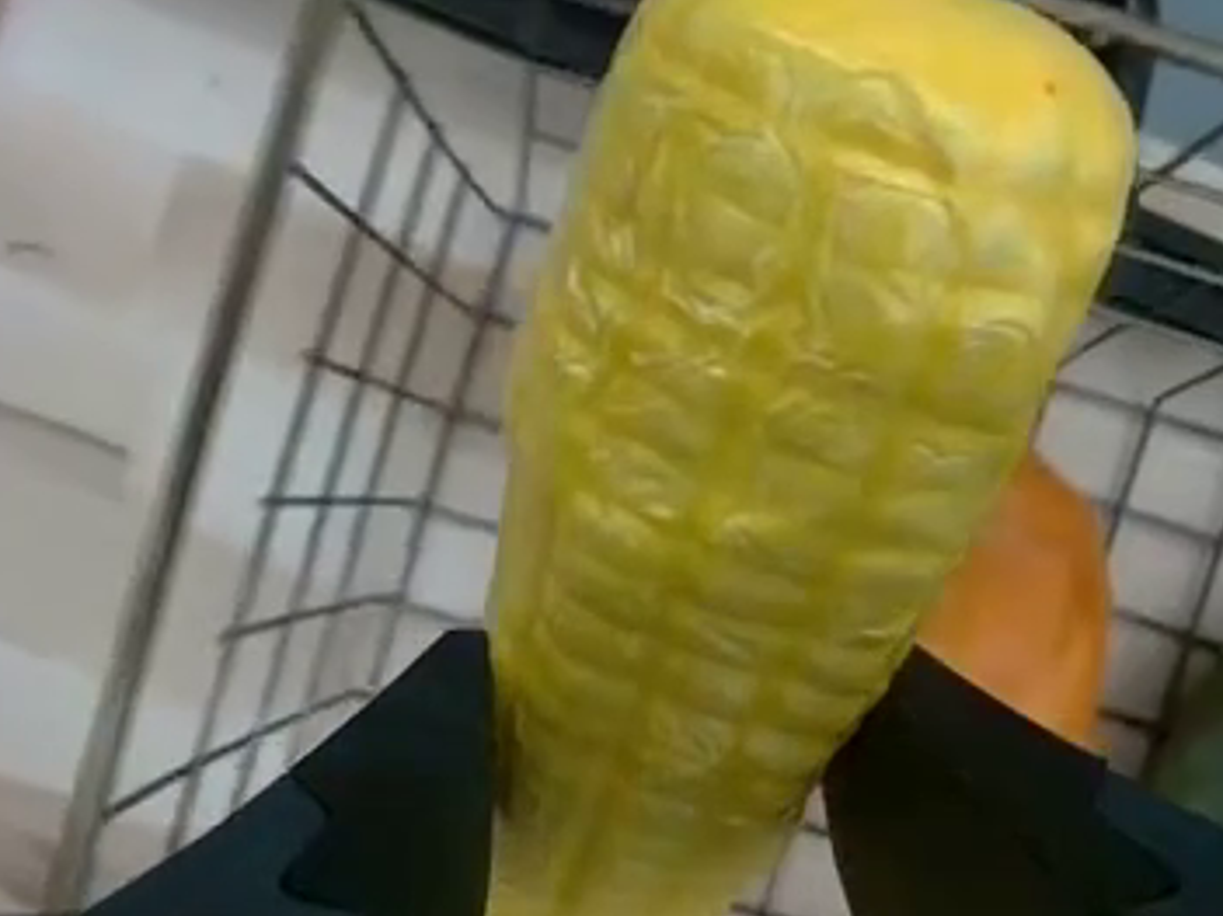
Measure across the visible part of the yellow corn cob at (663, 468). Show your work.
True size ≈ 3.3 cm
Edge pixels: (512, 400), (934, 592)
Size in pixels = √((934 - 512)² + (592 - 400)²) = 464 px
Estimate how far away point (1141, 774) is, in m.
0.298
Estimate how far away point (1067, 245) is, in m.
0.068
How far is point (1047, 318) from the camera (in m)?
0.070
